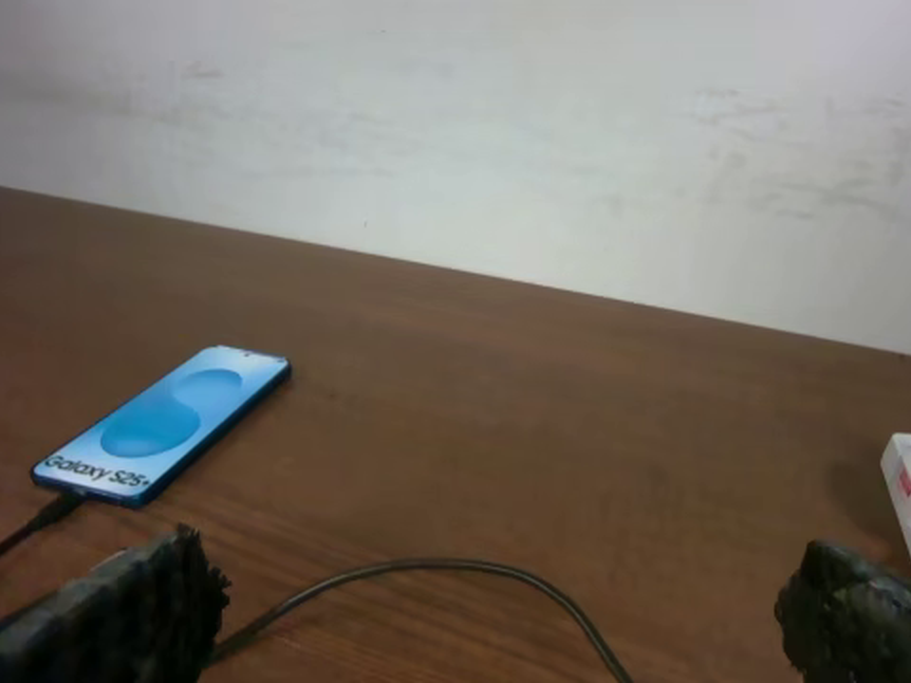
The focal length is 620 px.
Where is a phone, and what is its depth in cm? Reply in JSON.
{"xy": [130, 454], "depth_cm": 35.9}
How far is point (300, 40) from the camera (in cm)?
61.2
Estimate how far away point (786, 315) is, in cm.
58.9
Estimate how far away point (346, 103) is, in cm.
62.7
